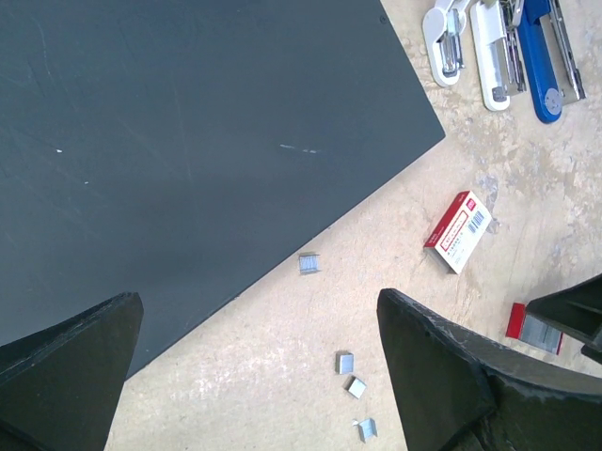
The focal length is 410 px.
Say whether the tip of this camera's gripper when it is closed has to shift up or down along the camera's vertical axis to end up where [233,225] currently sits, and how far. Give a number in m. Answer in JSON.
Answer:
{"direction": "up", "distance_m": 0.027}

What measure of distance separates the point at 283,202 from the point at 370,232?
0.11 meters

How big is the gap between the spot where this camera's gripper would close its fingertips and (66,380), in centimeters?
6.9

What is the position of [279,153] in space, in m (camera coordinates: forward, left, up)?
(0.254, 0.014, 0.045)

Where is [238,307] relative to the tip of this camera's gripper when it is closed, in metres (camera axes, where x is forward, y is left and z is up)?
(0.137, 0.029, -0.032)

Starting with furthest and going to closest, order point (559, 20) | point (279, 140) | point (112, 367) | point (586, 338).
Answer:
1. point (559, 20)
2. point (586, 338)
3. point (279, 140)
4. point (112, 367)

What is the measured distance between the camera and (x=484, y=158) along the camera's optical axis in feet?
1.33

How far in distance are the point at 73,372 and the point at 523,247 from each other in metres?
0.44

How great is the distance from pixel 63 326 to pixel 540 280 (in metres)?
0.46

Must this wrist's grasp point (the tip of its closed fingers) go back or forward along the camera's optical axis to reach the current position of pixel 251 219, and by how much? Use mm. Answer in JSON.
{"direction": "forward", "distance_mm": 97}

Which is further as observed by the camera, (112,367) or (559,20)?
(559,20)

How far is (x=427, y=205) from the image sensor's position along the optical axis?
368 mm

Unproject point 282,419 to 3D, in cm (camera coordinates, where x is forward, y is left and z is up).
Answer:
(29.7, 1.4, -14.4)

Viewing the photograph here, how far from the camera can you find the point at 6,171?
188 millimetres

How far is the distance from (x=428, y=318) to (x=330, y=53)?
21.7 cm

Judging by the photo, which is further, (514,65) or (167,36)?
(514,65)

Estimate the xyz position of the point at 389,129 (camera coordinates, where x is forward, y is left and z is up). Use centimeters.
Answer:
(29.4, -6.3, 6.9)

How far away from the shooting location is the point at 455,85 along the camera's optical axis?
0.39m

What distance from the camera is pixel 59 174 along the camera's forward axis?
19.8 cm

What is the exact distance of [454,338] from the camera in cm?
9.6

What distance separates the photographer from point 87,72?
206 mm

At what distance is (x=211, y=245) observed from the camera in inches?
9.14

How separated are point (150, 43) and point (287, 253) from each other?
0.14m

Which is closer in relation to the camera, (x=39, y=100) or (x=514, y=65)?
(x=39, y=100)

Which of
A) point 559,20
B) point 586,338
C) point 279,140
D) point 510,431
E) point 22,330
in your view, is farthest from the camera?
point 559,20

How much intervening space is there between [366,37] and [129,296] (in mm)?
244

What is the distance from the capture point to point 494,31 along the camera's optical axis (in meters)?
0.39
